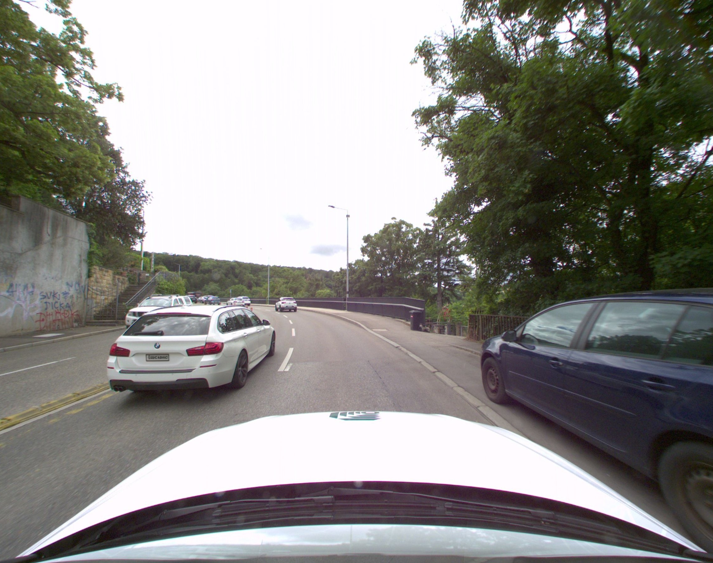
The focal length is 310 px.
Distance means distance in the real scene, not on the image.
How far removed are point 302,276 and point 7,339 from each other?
4983cm

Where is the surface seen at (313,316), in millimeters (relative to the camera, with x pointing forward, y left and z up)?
(24449, 3487, -2834)

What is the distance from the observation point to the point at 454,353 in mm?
7773

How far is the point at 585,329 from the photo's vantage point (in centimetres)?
267

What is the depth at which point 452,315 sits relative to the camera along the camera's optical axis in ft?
70.3

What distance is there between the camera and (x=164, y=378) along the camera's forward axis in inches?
145

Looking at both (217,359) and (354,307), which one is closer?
(217,359)

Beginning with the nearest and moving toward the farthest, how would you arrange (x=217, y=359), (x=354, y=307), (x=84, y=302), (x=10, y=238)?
(x=217, y=359) → (x=10, y=238) → (x=84, y=302) → (x=354, y=307)

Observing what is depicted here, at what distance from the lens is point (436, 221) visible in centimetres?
1009

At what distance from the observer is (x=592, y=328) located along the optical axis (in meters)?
2.66

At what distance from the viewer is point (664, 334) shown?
210 cm

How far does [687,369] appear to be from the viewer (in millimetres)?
1845

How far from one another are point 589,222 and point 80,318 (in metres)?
20.4

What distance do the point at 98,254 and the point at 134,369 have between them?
1630cm

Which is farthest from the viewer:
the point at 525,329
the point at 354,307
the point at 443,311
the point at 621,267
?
the point at 354,307

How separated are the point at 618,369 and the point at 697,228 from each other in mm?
3634

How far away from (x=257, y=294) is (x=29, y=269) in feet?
179

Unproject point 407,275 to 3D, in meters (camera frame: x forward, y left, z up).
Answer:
(27.79, -4.61, 0.50)

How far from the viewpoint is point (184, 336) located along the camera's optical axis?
388 centimetres

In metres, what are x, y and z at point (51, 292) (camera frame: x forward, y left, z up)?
(13.28, 13.57, -0.50)

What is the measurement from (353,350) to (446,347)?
2732mm

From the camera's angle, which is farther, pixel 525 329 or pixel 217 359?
pixel 217 359

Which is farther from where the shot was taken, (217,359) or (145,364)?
(217,359)
